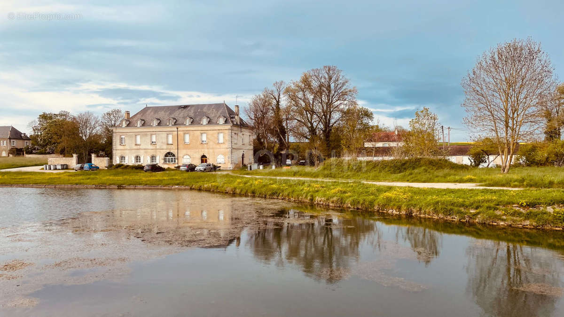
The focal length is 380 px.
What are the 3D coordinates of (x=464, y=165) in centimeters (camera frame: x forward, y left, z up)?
(2825, -1351, -52)

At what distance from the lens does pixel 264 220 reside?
14469mm

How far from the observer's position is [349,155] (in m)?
38.2

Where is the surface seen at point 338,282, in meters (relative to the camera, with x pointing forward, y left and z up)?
(7.53, -1.12, -2.45)

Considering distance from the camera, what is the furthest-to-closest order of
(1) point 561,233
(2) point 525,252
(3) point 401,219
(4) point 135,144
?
(4) point 135,144, (3) point 401,219, (1) point 561,233, (2) point 525,252

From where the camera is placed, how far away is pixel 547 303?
255 inches

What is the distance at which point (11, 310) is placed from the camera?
605 cm

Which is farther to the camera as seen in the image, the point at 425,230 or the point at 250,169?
the point at 250,169

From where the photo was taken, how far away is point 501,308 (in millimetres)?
6309

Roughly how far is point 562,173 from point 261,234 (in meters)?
16.8

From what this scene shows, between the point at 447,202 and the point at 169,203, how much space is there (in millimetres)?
13526

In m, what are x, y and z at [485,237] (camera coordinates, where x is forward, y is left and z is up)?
(11.40, -6.10, -2.36)

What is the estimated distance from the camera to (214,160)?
170 ft

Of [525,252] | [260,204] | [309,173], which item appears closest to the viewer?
[525,252]

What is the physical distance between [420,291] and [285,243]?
4436mm

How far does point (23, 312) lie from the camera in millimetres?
5988

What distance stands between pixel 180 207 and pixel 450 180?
15083 mm

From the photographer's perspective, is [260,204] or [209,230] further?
[260,204]

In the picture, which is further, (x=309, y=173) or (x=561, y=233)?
(x=309, y=173)

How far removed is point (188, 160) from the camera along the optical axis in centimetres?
5262

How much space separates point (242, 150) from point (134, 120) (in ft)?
53.5

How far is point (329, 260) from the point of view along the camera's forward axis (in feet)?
29.8

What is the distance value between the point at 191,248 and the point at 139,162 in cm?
4758
